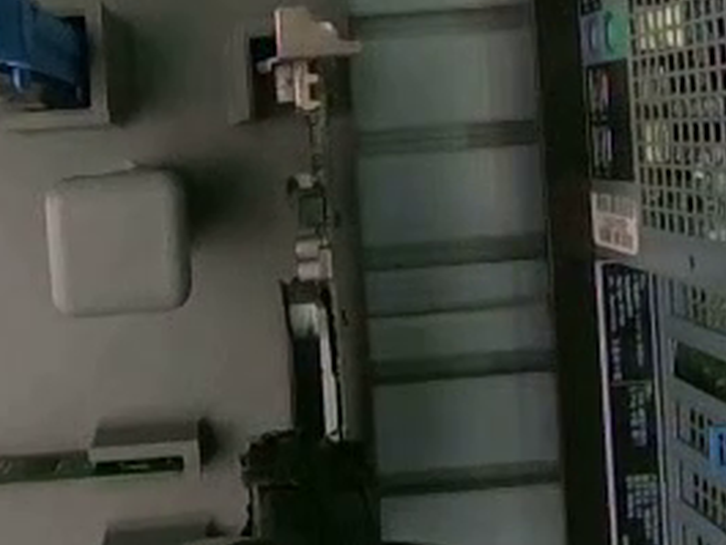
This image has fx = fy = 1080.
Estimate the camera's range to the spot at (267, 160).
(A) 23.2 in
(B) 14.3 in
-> (B)
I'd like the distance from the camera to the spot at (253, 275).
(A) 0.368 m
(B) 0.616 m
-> (A)
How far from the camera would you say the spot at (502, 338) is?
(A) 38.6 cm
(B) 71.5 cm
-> (A)
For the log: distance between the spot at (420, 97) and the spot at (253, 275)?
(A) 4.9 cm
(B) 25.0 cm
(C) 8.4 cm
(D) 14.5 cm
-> (C)
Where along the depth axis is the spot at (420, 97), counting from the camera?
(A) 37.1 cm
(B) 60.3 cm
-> (A)
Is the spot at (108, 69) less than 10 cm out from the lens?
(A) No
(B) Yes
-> (A)
